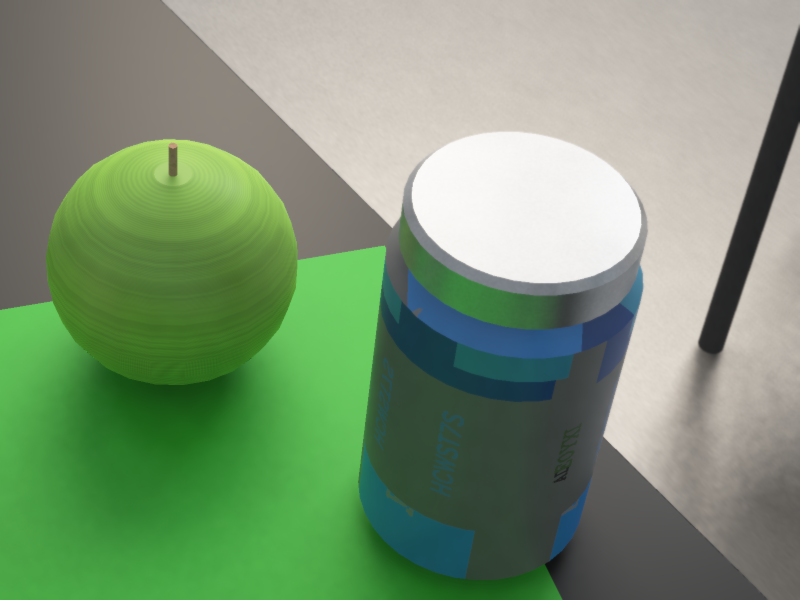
What's the depth to the jar at pixel [498, 351] (centimetres)?
=> about 37.3 cm
How far apart, point to point, are the jar at pixel [498, 351] and the point at [442, 450] (centimetres)?
=> about 4.0 cm
The point at [631, 169] and the point at [545, 449]: which of them is farther from the lens?
=> the point at [631, 169]
Tell me the distance from the viewpoint to the point at [442, 450]. (in centimetres)
=> about 40.1 cm
